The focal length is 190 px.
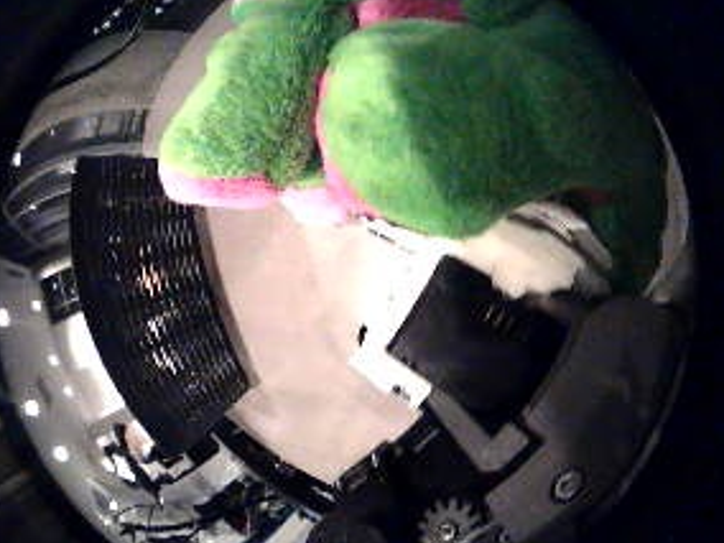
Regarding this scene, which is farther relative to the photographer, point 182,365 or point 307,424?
point 307,424

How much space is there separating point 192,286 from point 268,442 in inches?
13.33

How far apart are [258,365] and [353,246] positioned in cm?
17.2

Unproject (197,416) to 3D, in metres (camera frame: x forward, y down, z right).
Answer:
(0.125, 0.157, -0.172)

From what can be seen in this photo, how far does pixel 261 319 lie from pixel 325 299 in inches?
3.01

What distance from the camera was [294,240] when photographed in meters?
0.11

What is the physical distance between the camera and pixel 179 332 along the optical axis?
13.5cm

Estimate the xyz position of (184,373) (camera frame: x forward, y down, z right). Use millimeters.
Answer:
(129, 104, -177)

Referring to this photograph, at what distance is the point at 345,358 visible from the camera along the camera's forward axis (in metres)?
0.12

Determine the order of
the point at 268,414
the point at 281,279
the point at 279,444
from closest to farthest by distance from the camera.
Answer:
the point at 281,279 < the point at 268,414 < the point at 279,444

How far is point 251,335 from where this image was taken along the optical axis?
162mm

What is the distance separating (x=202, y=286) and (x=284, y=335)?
0.403 ft

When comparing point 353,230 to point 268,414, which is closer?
point 353,230

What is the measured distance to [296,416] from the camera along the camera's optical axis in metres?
0.17

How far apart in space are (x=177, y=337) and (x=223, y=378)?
73 millimetres

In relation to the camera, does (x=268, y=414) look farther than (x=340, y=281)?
Yes

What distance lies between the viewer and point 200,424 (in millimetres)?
124

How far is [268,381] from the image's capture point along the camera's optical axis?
173 mm

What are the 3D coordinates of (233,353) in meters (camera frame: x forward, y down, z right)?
(0.189, 0.099, -0.154)

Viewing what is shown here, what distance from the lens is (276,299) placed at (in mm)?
130

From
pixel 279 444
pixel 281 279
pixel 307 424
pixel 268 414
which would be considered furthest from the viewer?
pixel 279 444

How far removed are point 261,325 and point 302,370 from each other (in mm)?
53

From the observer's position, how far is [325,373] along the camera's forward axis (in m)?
0.13
